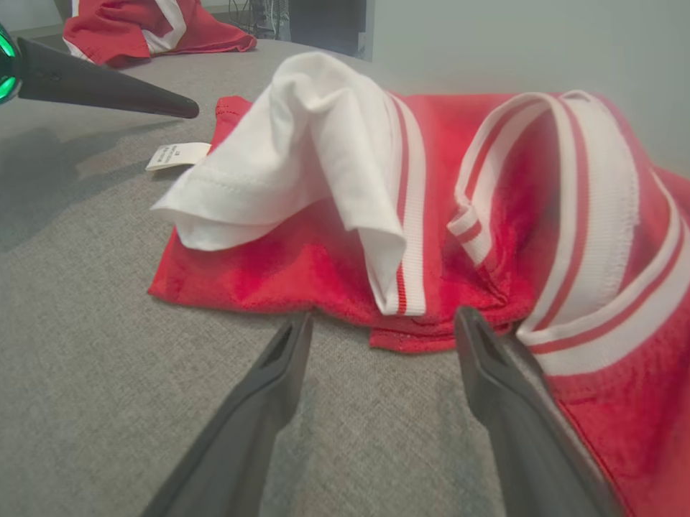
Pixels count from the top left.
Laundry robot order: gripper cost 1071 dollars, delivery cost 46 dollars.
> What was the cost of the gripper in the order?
The gripper cost 1071 dollars.
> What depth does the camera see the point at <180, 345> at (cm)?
13.7
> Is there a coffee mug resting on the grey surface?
No, there isn't one.
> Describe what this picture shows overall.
Crumpled red and white fabric with striped knit trim lies on a grey surface, with the two dark fingers of a gripper reaching in from the bottom edge. Another dark, tapered object with a green glow pokes in from the left, and more red and white cloth lies in the background.
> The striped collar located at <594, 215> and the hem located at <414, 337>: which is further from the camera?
hem
